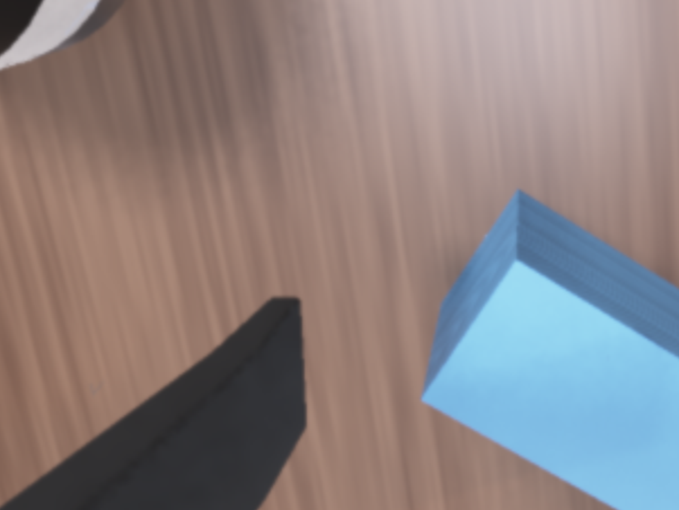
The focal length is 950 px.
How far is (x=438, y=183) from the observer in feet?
0.699

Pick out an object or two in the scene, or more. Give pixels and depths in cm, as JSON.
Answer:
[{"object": "block", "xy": [605, 375], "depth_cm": 17.1}]

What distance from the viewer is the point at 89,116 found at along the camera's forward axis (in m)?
0.223

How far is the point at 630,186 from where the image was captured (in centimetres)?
20.5

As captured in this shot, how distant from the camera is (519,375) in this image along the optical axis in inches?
6.87

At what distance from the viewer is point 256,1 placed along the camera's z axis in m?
0.207

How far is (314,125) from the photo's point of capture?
214 millimetres

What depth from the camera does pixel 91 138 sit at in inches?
8.83

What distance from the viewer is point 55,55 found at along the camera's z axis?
21.9 cm
